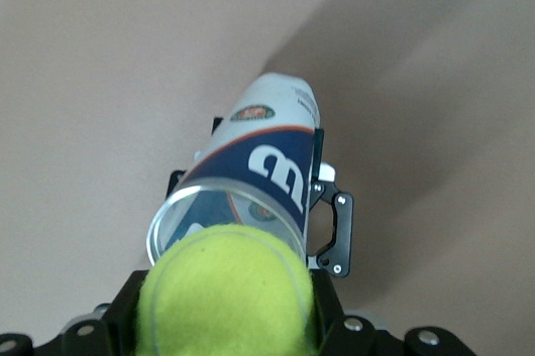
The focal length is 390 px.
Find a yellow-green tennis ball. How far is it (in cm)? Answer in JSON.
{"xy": [225, 310], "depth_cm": 11.5}
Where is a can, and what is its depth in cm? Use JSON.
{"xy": [249, 176], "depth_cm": 16.9}
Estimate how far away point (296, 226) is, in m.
0.166
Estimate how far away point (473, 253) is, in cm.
40.2
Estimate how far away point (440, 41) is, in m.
0.321
